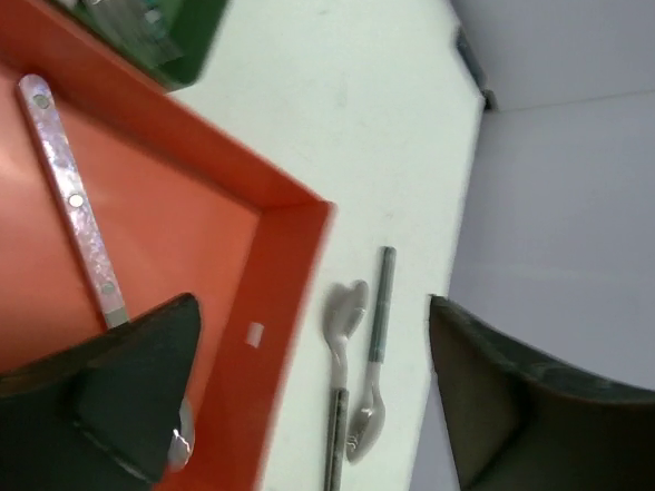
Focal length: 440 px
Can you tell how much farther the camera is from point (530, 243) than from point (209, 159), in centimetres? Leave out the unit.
33.5
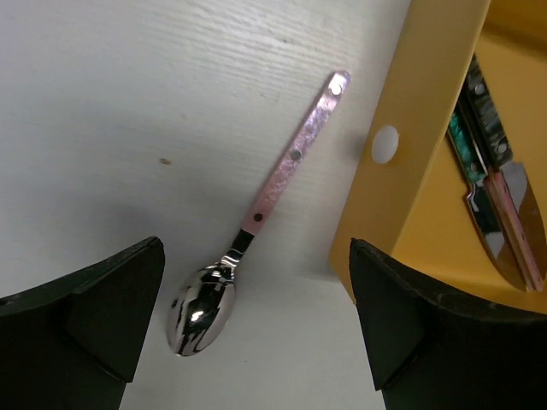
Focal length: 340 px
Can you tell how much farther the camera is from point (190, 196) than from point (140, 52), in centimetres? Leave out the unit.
3.0
